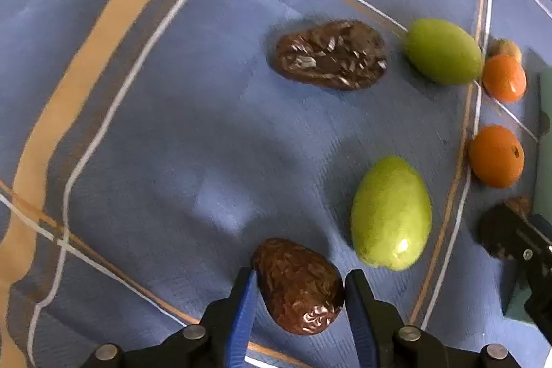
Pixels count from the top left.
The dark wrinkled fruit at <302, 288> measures 31 mm across.
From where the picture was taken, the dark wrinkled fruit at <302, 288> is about 107 mm away.
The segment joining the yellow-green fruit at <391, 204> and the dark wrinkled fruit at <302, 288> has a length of 48 mm.
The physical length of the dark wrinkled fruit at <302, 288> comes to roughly 43 mm.
